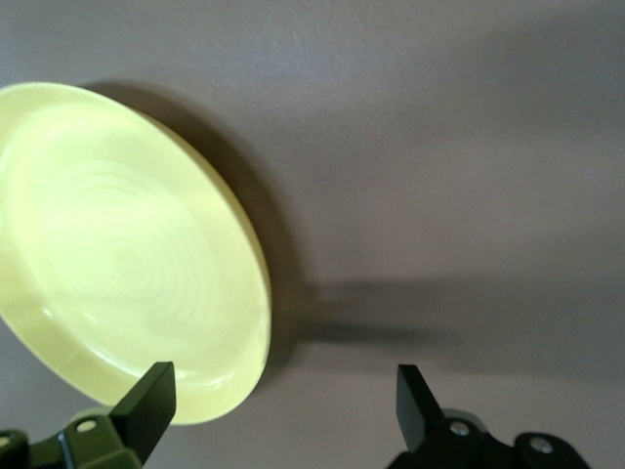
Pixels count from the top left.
From the current fingertip position, the plate near (117, 264) is reached by moving 3.6 inches left, 1.6 inches up and 1.4 inches forward.
